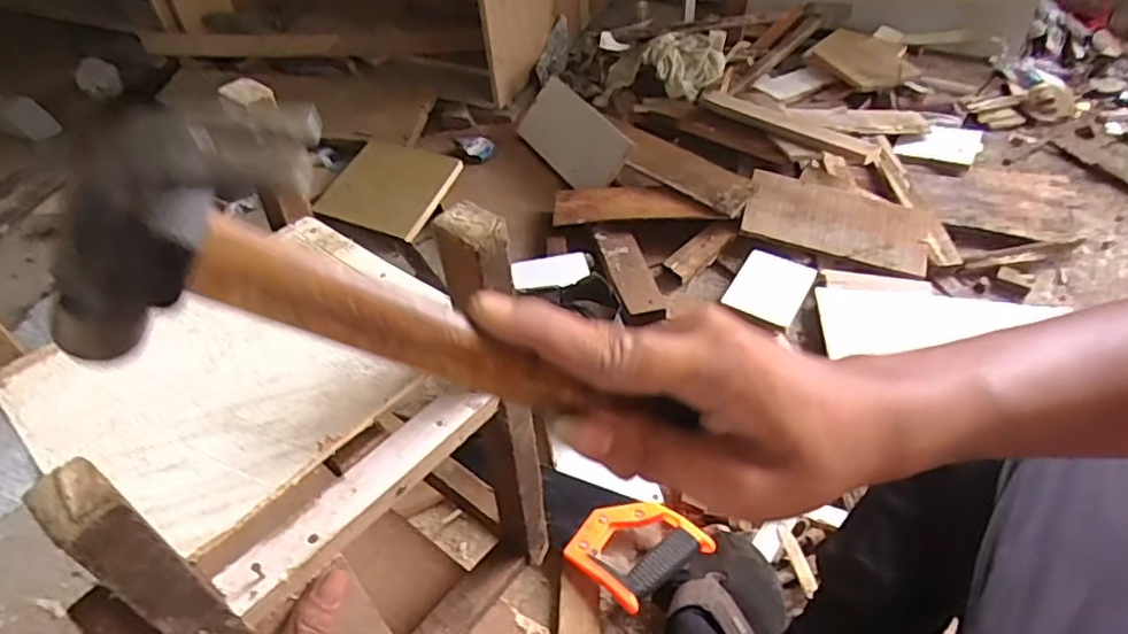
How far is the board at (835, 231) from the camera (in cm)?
107.6
